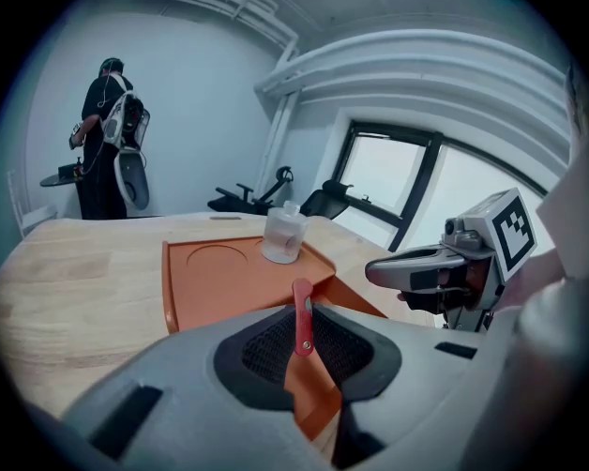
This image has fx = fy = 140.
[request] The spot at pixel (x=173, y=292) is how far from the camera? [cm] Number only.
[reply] 10.9
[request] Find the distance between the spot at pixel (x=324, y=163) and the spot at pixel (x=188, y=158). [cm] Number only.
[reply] 155.6
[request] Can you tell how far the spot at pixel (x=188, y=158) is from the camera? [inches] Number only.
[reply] 51.4
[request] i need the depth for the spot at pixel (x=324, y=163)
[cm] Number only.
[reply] 135.2
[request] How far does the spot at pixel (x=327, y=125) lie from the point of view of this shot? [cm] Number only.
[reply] 122.3
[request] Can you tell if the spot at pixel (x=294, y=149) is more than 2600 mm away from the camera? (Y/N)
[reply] N
